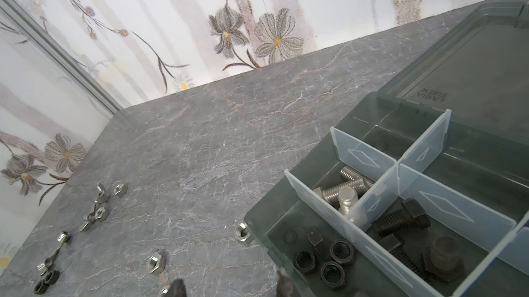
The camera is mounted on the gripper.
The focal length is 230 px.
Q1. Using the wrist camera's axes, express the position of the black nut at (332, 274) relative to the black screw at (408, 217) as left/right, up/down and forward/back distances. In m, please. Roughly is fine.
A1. 0.06 meters to the left, 0.05 meters down and 0.02 meters forward

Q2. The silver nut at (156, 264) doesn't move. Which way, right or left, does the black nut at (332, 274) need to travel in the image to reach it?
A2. left

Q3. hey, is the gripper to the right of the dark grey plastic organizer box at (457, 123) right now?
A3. nope

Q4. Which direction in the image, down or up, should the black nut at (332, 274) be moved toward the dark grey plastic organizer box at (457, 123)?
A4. up

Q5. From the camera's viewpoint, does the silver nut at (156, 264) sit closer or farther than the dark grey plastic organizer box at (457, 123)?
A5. farther

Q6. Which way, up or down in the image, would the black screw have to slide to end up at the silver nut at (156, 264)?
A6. down

